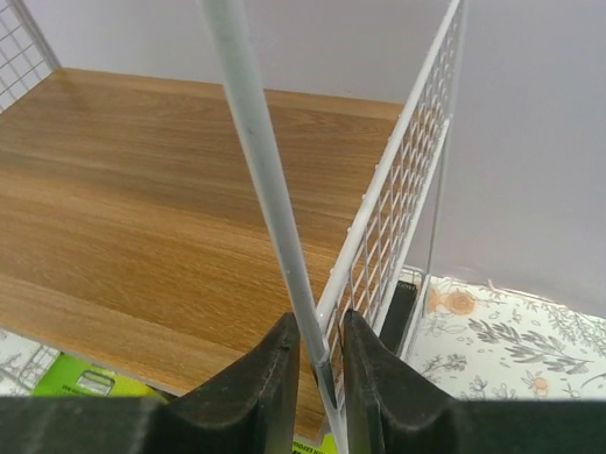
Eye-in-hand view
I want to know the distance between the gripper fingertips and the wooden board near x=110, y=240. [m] 0.129
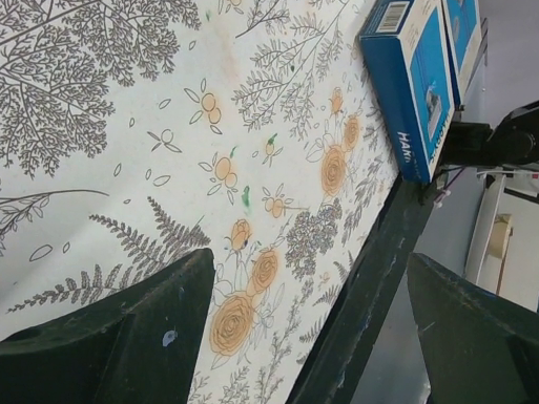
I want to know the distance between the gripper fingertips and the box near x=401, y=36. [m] 0.242
